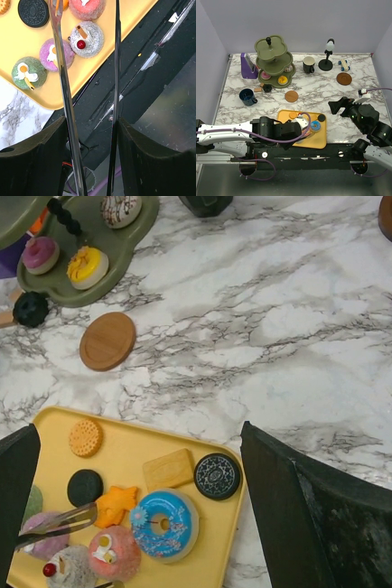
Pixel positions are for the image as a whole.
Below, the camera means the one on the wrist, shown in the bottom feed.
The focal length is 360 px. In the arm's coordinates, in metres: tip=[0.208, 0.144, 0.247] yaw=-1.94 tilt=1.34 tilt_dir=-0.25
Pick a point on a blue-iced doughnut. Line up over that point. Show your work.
Blue-iced doughnut: at (162, 524)
Spot straight below the gripper: (256, 502)
Error right in the picture ≈ -0.090 m
Error up in the picture ≈ -0.019 m
Picture right, in the arm's axes = (cos(yaw), sin(yaw)) = (cos(-1.94), sin(-1.94)) = (-0.361, -0.933)
Picture up, in the arm's axes = (-sin(yaw), cos(yaw)) = (0.933, -0.361)
Move = error right · picture right + error up · picture up = -0.090 · (-0.361, -0.933) + (-0.019) · (0.933, -0.361) = (0.015, 0.091) m
Target = tip + move = (0.208, 0.144) + (0.015, 0.091) = (0.223, 0.235) m
Distance to move = √(0.015² + 0.091²) = 0.092 m
Already lined up (within 0.02 m)? 0.092 ≥ 0.02, so no
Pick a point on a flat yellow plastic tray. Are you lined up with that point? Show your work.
Flat yellow plastic tray: at (133, 441)
Spot straight below the gripper: (256, 502)
Error right in the picture ≈ -0.134 m
Error up in the picture ≈ 0.079 m
Picture right, in the arm's axes = (cos(yaw), sin(yaw)) = (cos(-1.94), sin(-1.94)) = (-0.361, -0.933)
Picture up, in the arm's axes = (-sin(yaw), cos(yaw)) = (0.933, -0.361)
Move = error right · picture right + error up · picture up = -0.134 · (-0.361, -0.933) + 0.079 · (0.933, -0.361) = (0.122, 0.097) m
Target = tip + move = (0.208, 0.144) + (0.122, 0.097) = (0.330, 0.241) m
Distance to move = √(0.122² + 0.097²) = 0.156 m
Lined up (within 0.02 m)? 0.156 ≥ 0.02, so no
